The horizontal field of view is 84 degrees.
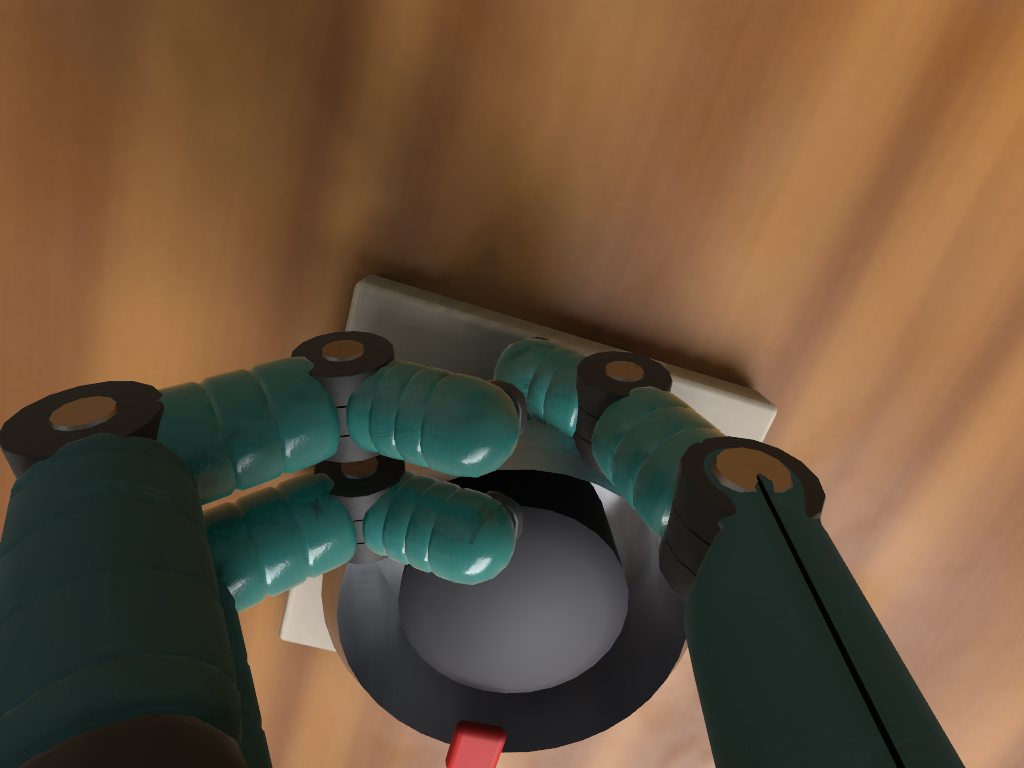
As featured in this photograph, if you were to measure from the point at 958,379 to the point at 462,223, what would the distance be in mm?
143

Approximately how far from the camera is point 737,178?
0.138 meters

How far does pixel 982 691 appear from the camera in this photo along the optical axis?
196 mm

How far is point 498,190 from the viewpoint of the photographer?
137 mm

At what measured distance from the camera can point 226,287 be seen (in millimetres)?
144

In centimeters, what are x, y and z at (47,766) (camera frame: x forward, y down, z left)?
(3.7, 2.5, 3.0)

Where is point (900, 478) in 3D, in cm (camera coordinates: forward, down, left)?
(16.7, 2.8, -11.5)

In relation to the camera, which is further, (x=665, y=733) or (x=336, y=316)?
(x=665, y=733)

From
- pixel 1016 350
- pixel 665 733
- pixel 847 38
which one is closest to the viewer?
pixel 847 38

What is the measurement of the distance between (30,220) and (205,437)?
11.0 cm

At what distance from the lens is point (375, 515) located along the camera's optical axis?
0.096 meters

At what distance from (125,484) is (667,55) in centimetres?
13.4

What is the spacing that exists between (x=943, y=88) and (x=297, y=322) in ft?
0.545

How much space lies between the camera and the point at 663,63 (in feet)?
0.423

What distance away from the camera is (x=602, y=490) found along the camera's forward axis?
150mm

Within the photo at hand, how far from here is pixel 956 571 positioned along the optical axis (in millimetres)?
179

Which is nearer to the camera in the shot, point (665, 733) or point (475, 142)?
point (475, 142)

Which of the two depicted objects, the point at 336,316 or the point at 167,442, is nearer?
the point at 167,442

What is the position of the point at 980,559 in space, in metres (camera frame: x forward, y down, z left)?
(0.177, 0.055, -0.147)

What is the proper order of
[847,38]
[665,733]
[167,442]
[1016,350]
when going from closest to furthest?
1. [167,442]
2. [847,38]
3. [1016,350]
4. [665,733]

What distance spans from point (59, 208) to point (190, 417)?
0.338 feet

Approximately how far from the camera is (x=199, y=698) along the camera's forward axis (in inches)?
1.75

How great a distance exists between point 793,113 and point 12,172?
18.5 cm
